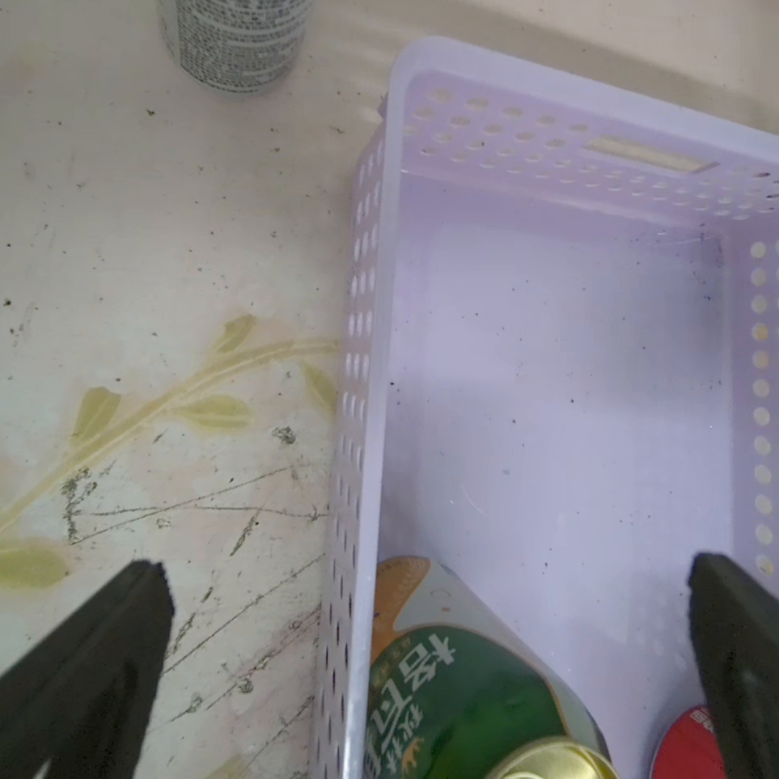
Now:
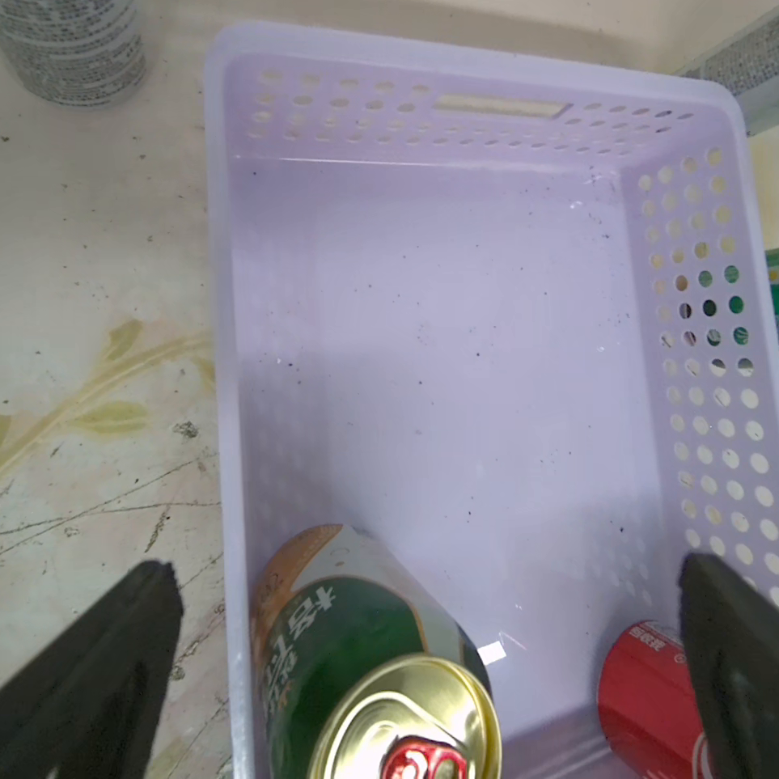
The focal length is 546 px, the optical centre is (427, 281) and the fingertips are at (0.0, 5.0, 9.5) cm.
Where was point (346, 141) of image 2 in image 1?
[479, 165]
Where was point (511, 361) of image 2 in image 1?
[603, 414]
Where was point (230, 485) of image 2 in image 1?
[369, 506]
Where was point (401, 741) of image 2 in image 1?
out of view
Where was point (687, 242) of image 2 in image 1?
out of view
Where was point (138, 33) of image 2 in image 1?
[306, 28]
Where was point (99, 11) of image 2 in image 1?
[291, 5]
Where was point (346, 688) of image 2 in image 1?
[489, 766]
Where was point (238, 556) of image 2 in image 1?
[369, 587]
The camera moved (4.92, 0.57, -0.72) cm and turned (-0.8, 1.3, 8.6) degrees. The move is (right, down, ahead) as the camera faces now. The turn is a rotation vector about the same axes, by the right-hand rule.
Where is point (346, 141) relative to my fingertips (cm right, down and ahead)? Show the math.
In image 1: (479, 165)
Lens distortion: small
With the camera's turn undone = (479, 165) rotated by (0.8, -1.3, -8.6) degrees = (448, 152)
Disparity in x = 448 - 346 = 102 px
Pixels from centre = 448 - 427 = 21 px
Depth = (focal length * move right - pixels from centre * move ahead) / disparity = (546 * 4.92 - 21 * (-0.72)) / 102 = (2686.32 - (-15.12)) / 102 = 2701.44 / 102 = 26.5 cm
Right of the camera: about -3.9 cm
Down from the camera: about -6.4 cm
From the fingertips = (right, down, depth) - fingertips = (-3.9, -6.4, 26.5) - (0.0, 5.0, 9.5) = (-3.9, -11.4, 17.0) cm
Would closing now pinch that exact spot? no
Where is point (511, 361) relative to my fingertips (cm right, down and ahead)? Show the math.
In image 1: (603, 414)
Lens distortion: small
With the camera's turn undone = (603, 414) rotated by (0.8, -1.3, -8.6) degrees = (606, 378)
Disparity in x = 606 - 511 = 95 px
Pixels from centre = 606 - 427 = 179 px
Depth = (focal length * move right - pixels from centre * move ahead) / disparity = (546 * 4.92 - 179 * (-0.72)) / 95 = (2686.32 - (-128.88)) / 95 = 2815.2 / 95 = 29.6 cm
Right of the camera: about 4.6 cm
Down from the camera: about 4.1 cm
From the fingertips = (right, down, depth) - fingertips = (4.6, 4.1, 29.6) - (0.0, 5.0, 9.5) = (4.6, -0.9, 20.1) cm
Would closing now pinch that exact spot? no
